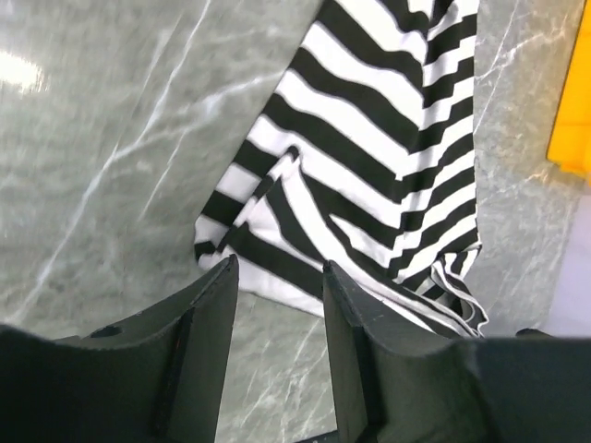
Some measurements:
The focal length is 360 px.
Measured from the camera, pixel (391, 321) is 3.3 in away.
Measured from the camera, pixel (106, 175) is 7.7 in away.
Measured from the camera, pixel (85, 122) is 7.3 in away.
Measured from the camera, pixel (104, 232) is 7.9 in away.
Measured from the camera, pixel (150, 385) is 2.4 in away.
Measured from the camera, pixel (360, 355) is 2.6 in away.
